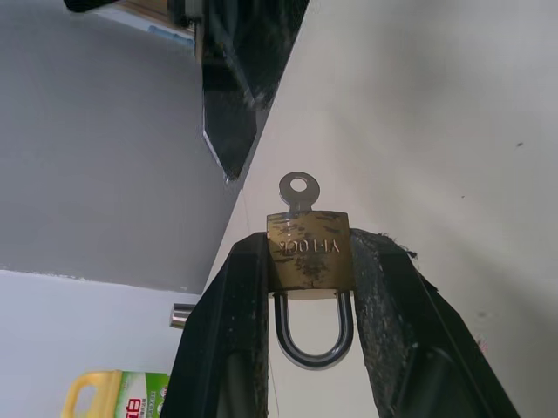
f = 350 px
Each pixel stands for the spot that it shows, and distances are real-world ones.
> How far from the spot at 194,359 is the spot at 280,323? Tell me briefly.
Estimated: 4.4 centimetres.
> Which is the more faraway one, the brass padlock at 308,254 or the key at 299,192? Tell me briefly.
The key, by depth.
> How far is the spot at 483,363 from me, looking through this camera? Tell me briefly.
Roughly 5.8 centimetres.
